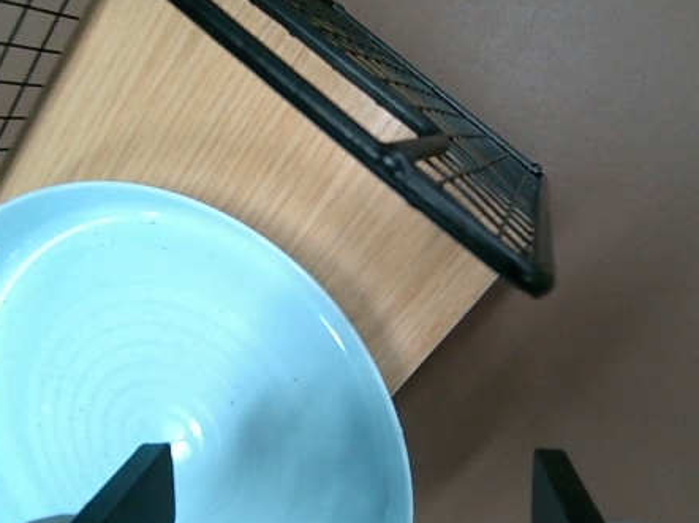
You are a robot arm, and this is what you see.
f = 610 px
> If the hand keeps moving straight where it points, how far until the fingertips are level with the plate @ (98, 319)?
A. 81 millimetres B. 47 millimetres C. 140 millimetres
B
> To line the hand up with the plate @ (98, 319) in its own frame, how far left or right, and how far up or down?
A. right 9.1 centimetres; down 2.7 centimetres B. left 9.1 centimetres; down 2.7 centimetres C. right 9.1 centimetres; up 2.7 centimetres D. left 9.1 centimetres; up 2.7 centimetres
D
